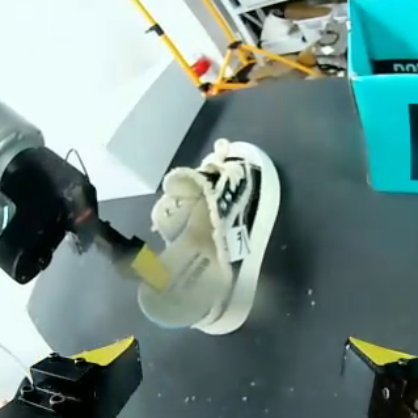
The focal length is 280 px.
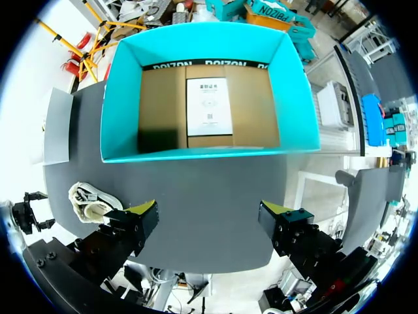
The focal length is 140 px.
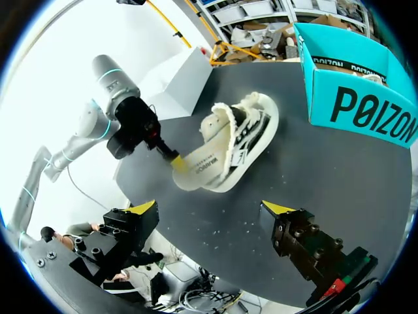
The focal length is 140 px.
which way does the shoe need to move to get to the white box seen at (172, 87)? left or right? left
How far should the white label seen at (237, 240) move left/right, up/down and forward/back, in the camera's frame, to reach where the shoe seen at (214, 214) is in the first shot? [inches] left 0.9, up 1.0, back 0.8
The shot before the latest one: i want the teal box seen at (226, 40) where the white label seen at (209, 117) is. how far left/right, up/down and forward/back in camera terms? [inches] left 1.6, down 6.9, forward 4.1
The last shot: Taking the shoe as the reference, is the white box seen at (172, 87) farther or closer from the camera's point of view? farther
